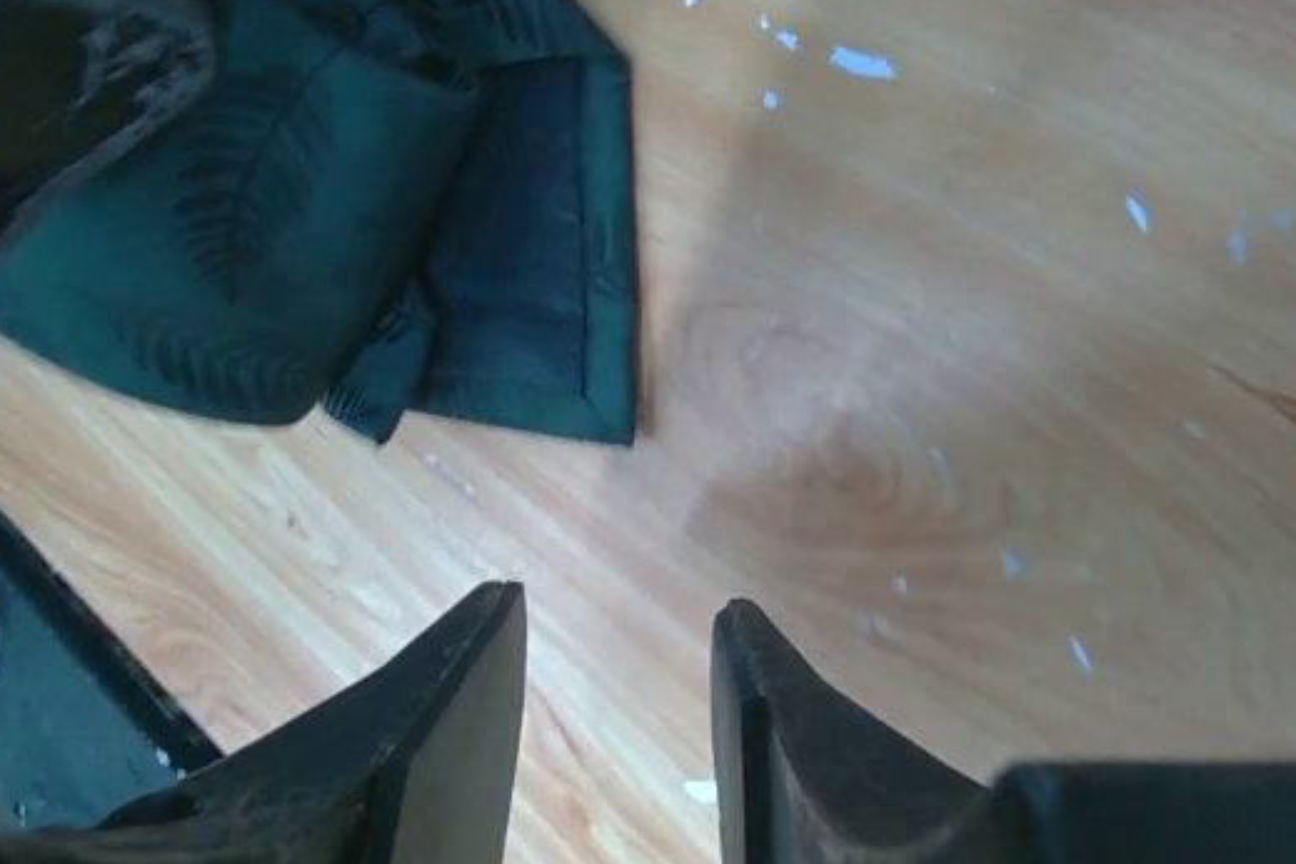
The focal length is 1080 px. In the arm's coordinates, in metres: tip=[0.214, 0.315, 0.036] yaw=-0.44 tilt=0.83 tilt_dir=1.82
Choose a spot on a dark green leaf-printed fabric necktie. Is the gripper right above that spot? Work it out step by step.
Dark green leaf-printed fabric necktie: pixel (353, 248)
Going straight down, the gripper lands at: (702, 563)
Offset right in the image ≈ -0.044 m
Offset up in the image ≈ 0.049 m
Image right, in the arm's axes = (cos(yaw), sin(yaw)) = (cos(-0.44), sin(-0.44)) = (0.905, -0.426)
Image up, in the arm's axes = (-sin(yaw), cos(yaw)) = (0.426, 0.905)
Move = offset right × image right + offset up × image up = -0.044 × (0.905, -0.426) + 0.049 × (0.426, 0.905) = (-0.019, 0.063) m
New position = tip + move = (0.214, 0.315) + (-0.019, 0.063) = (0.195, 0.378) m
Distance to move = √((-0.019)² + 0.063²) = 0.066 m
Lined up (within 0.02 m)? 0.066 ≥ 0.02, so no
